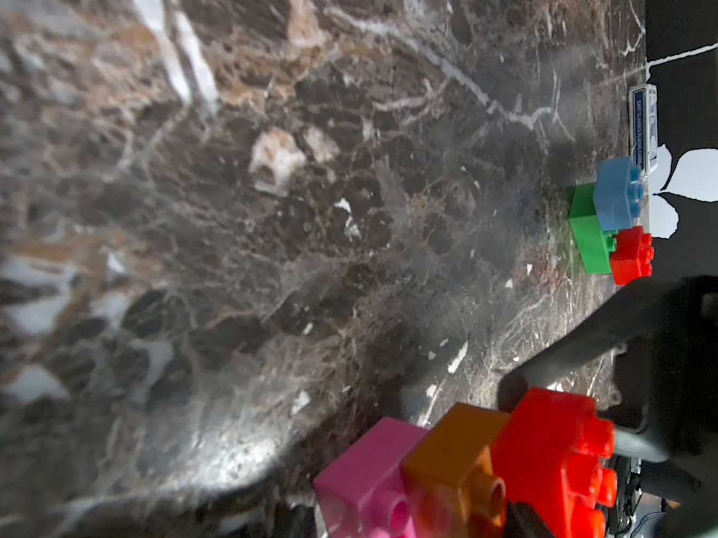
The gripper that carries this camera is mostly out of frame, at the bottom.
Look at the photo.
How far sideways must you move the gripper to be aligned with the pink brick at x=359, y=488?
Left: 0.4 in
